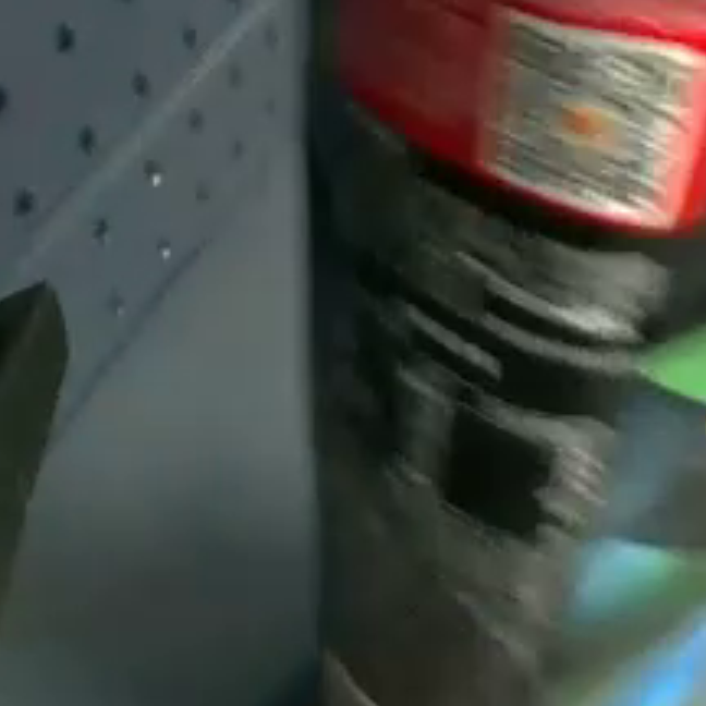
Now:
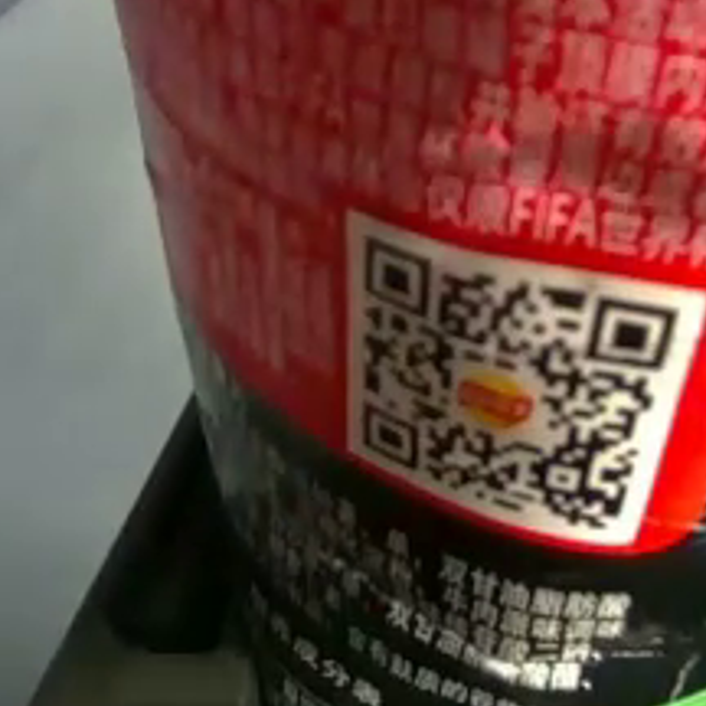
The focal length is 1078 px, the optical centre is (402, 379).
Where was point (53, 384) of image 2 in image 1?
hidden
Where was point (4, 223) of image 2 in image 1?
hidden
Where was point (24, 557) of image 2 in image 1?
hidden
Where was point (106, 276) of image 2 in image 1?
hidden
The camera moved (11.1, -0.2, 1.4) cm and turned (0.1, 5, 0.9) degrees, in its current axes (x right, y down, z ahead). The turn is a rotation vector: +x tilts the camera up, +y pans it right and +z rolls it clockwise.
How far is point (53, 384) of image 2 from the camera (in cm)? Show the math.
Match in image 1: hidden, so can't triangulate
Depth by eye ≈ 27.1 cm
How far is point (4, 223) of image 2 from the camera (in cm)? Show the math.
Match in image 1: hidden, so can't triangulate
Depth by eye ≈ 31.9 cm
